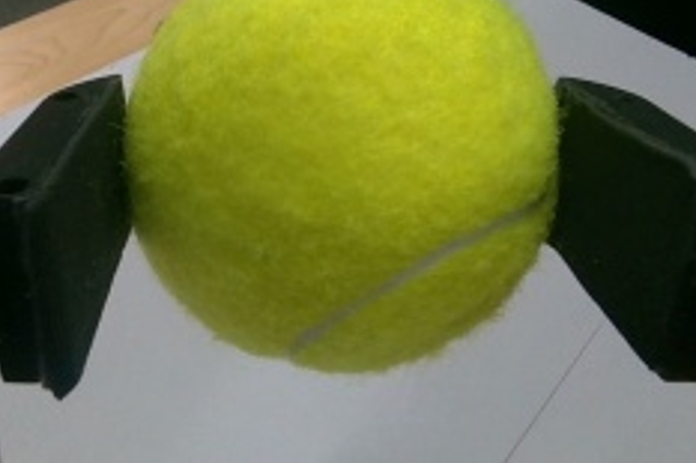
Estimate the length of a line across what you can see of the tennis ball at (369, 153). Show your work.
Real size ~ 6.7 cm
Edge pixels: (129, 153), (557, 153)
Size in the image = 557 - 129 = 428 px
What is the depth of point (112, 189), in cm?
10.2
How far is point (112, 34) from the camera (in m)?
0.453
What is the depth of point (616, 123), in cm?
9.2
